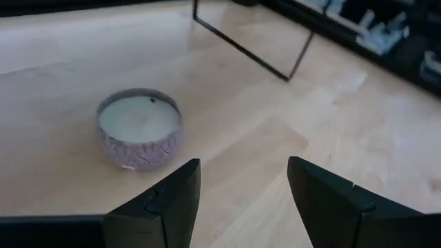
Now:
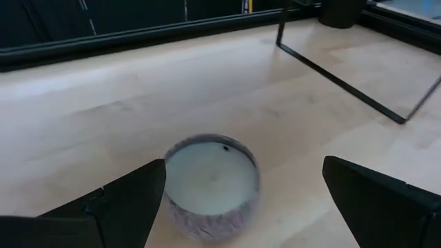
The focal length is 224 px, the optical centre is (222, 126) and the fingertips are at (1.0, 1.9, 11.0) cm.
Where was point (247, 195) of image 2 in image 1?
[172, 129]
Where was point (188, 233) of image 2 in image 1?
[127, 163]
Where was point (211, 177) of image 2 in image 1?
[141, 120]
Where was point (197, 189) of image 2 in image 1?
[131, 128]
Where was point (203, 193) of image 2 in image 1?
[137, 130]
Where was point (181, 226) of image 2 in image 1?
[121, 157]
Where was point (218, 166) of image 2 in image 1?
[146, 112]
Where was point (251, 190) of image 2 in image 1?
[175, 125]
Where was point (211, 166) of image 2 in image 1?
[141, 113]
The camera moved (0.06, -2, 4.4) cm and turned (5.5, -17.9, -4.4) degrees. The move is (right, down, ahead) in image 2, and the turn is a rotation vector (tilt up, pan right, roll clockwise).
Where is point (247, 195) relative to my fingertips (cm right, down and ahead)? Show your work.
Same point in image 1: (172, 129)
Lens distortion: small
With the camera's turn undone = (172, 129) rotated by (-5.5, 17.9, 4.4) degrees = (242, 149)
Parallax in y = 149 - 195 = -46 px
Pixels from centre = 149 - 126 = 23 px
Depth = (focal length * move down - pixels from centre * move ahead) / parallax = (224 * (-2) - 23 * 4.4) / (-46) = (-448 - 101.2) / (-46) = -549.2 / (-46) = 11.9 cm
Right of the camera = (x - centre x) * depth / focal length = (247 - 222) * 11.9 / 224 = 1.3 cm
Down from the camera = (y - centre y) * depth / focal length = (195 - 126) * 11.9 / 224 = 3.7 cm
From the fingertips = (right, down, depth) - fingertips = (1.3, 3.7, 11.9) - (1.0, 1.9, 11.0) = (0.3, 1.8, 0.9) cm
Would the fingertips close on that exact spot? no
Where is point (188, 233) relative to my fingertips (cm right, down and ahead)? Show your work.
Same point in image 1: (127, 163)
Lens distortion: small
With the camera's turn undone = (127, 163) rotated by (-5.5, 17.9, 4.4) degrees = (198, 177)
Parallax in y = 177 - 233 = -56 px
Pixels from centre = 177 - 126 = 51 px
Depth = (focal length * move down - pixels from centre * move ahead) / parallax = (224 * (-2) - 51 * 4.4) / (-56) = (-448 - 224.4) / (-56) = -672.4 / (-56) = 12.0 cm
Right of the camera = (x - centre x) * depth / focal length = (188 - 222) * 12.0 / 224 = -1.8 cm
Down from the camera = (y - centre y) * depth / focal length = (233 - 126) * 12.0 / 224 = 5.7 cm
From the fingertips = (right, down, depth) - fingertips = (-1.8, 5.7, 12.0) - (1.0, 1.9, 11.0) = (-2.8, 3.8, 1.0) cm
Would the fingertips close on that exact spot? no
